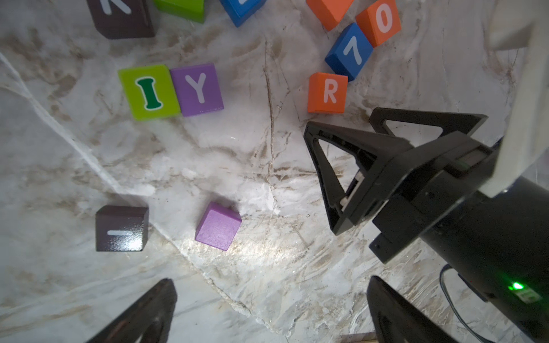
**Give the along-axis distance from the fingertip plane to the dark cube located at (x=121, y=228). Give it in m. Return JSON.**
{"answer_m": 0.048}

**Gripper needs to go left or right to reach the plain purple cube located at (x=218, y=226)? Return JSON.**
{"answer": "left"}

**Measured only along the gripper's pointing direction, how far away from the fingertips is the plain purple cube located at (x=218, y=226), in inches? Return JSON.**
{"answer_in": 2.6}

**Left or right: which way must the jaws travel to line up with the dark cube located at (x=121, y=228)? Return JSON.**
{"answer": "left"}

